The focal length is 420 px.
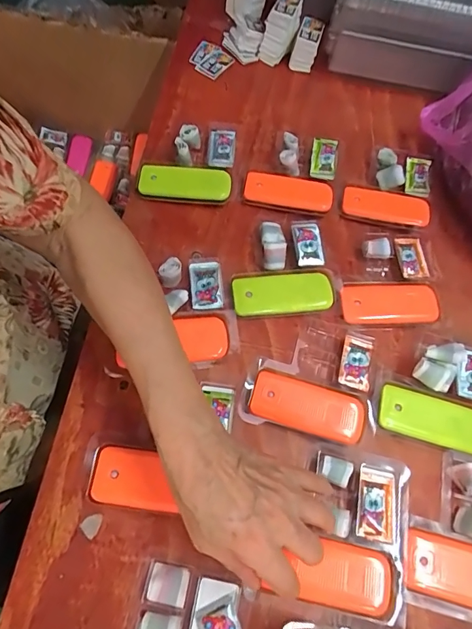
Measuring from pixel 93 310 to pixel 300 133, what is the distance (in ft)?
1.257

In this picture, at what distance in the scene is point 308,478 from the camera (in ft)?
1.007

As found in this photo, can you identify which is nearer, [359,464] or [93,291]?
[93,291]

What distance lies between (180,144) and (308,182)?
0.523 feet

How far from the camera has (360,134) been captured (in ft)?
1.976

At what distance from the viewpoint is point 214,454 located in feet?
0.928

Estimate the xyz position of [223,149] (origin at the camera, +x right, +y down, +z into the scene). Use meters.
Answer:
(-0.015, -0.200, 0.503)

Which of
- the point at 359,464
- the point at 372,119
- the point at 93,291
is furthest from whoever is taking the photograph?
the point at 372,119

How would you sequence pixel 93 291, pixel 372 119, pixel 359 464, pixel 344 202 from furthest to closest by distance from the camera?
pixel 372 119
pixel 344 202
pixel 359 464
pixel 93 291

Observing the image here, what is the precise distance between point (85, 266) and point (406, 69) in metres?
0.577

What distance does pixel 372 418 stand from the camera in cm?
38.9

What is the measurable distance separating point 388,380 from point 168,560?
25.6 cm

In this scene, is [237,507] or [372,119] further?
[372,119]

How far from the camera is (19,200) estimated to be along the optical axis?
0.842 ft

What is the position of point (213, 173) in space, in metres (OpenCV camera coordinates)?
(-0.026, -0.165, 0.485)

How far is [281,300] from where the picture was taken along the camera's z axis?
42.9cm

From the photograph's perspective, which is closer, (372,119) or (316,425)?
(316,425)

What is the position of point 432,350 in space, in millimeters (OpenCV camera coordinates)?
(190, 35, 402)

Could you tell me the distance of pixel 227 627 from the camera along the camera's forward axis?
302 millimetres

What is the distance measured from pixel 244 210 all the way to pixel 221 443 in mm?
296

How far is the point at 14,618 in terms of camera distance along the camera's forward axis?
0.305 meters

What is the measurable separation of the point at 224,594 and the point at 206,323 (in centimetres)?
22.5

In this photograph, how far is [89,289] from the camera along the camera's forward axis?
300 mm
